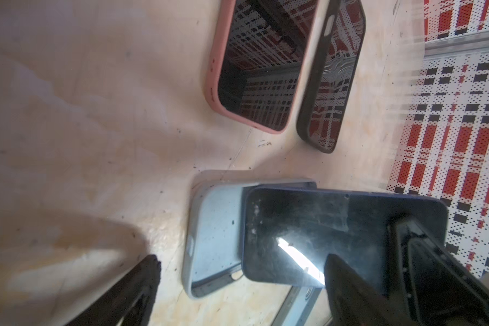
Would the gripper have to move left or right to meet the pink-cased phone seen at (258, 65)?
right
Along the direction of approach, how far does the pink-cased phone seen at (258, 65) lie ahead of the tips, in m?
0.06
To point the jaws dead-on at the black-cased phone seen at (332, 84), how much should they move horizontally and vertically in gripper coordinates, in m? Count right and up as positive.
(+0.09, +0.07)
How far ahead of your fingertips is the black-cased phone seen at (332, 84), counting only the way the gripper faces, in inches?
5
